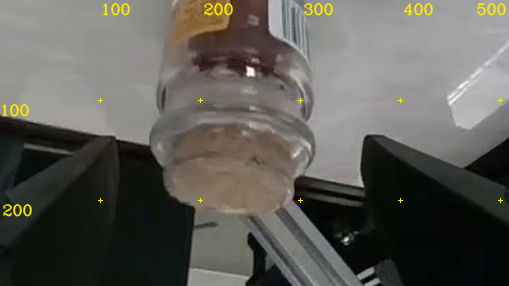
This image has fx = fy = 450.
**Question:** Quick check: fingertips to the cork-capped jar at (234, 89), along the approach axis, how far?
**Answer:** 1.0 centimeters.

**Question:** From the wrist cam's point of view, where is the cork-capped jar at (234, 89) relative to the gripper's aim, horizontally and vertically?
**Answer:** Left by 0.3 centimeters, then up by 1.3 centimeters.

